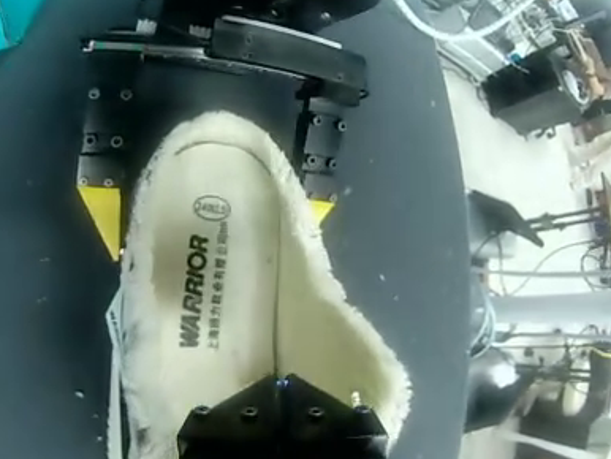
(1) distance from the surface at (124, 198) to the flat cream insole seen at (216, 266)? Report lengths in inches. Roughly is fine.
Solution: About 2 in.
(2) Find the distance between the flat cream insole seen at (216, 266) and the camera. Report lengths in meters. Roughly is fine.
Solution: About 0.15 m.
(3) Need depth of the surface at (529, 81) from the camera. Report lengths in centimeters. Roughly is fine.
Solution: About 149 cm.
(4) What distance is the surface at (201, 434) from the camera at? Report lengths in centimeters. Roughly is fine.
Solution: About 7 cm.
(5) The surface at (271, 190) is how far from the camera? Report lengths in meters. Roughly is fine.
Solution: About 0.16 m.
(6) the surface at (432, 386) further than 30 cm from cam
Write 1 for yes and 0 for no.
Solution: 0
